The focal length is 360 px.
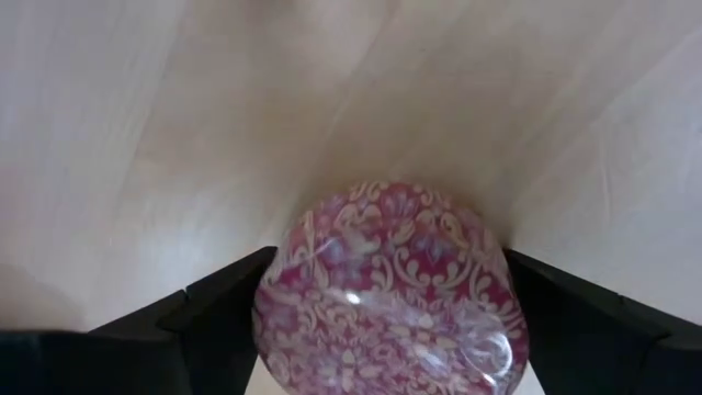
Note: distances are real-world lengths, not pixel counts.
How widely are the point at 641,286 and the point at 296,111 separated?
10.9cm

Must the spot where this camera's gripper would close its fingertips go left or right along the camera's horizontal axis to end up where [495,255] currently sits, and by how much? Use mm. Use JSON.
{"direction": "right", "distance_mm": 22}

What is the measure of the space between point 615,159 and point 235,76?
0.10m

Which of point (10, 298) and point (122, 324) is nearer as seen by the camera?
point (122, 324)

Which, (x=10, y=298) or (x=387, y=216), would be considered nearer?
(x=387, y=216)

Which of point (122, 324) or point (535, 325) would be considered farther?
point (535, 325)

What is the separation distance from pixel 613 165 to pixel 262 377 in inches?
5.50

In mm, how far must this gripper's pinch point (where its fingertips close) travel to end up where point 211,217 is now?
58

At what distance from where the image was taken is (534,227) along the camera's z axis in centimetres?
9.8

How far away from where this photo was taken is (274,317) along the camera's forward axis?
3.23 inches

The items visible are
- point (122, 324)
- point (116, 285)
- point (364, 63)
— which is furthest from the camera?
point (116, 285)

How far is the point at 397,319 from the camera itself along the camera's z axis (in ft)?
0.25

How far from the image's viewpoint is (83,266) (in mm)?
133

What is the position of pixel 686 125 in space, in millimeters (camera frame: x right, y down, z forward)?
(77, -18, 81)

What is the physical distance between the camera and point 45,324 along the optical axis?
153 mm

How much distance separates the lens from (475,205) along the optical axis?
98mm

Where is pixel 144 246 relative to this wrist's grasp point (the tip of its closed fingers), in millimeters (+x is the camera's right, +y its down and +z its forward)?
(-84, -3, 15)

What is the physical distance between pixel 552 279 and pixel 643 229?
34 mm

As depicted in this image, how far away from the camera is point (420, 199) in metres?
0.08

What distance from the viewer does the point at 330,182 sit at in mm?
101

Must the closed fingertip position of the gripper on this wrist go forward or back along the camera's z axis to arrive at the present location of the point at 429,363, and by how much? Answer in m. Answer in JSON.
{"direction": "back", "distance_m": 0.031}

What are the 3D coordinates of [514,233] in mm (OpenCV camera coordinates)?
(45, 9, 100)

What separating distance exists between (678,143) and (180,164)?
0.13m

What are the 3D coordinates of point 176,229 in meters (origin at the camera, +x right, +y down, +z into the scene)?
(-0.060, 0.009, 0.119)

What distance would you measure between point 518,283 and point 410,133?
0.05 metres

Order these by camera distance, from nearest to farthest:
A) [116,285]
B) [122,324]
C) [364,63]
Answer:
[122,324] < [364,63] < [116,285]

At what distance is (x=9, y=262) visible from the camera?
0.456 feet
